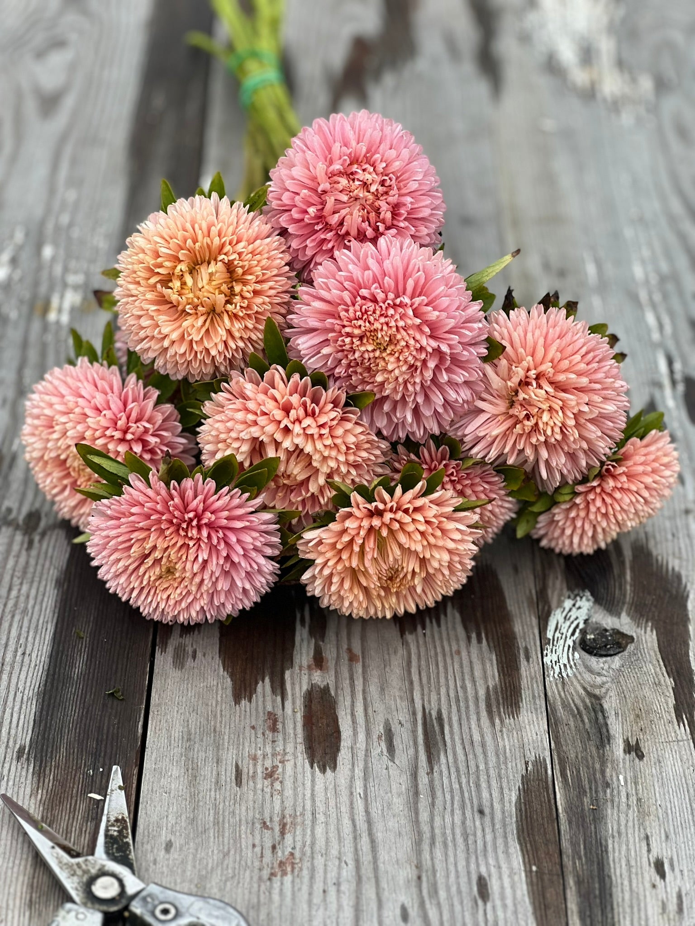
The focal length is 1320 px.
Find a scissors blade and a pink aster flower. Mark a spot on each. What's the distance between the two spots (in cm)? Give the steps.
Scissors blade: at (116, 826), depth ≈ 52.4 cm
Pink aster flower: at (395, 335), depth ≈ 51.2 cm
Offset across the image ≈ 22.3 cm
Depth offset = 52.4 − 51.2 = 1.2 cm
Distance = √(offset across the image² + depth offset²) = √(22.3² + 1.2²) = 22.3 cm
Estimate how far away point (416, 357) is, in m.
0.51
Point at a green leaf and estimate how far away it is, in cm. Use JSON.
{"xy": [103, 465], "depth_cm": 54.2}
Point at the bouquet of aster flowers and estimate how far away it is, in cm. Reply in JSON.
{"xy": [333, 398], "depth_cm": 52.4}
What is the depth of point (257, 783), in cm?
54.1
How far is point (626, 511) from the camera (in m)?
0.57
